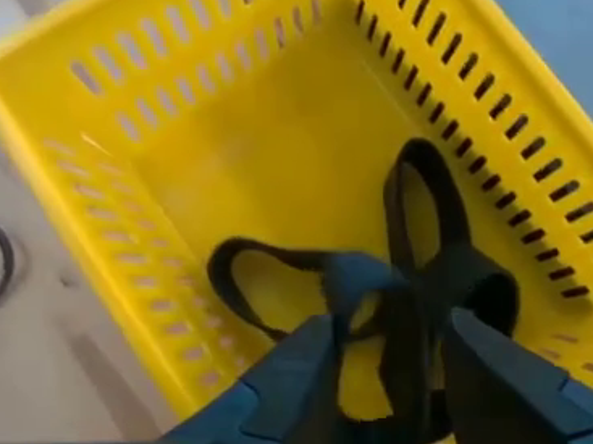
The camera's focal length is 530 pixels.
left-right and up-down from the tool axis to the yellow basket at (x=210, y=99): left: 2.1 in; up: 1.6 in
